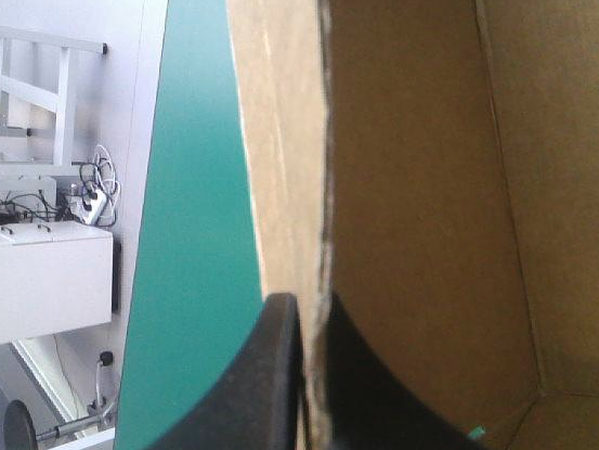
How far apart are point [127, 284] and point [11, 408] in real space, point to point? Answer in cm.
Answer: 60.8 centimeters
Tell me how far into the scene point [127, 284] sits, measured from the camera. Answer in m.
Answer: 2.232 meters
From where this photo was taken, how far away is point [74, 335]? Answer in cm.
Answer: 272.2 centimeters
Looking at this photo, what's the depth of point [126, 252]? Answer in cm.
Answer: 219.8 centimeters
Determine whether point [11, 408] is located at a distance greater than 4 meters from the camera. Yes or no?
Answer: no
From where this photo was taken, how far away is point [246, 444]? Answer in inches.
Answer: 2.6 inches
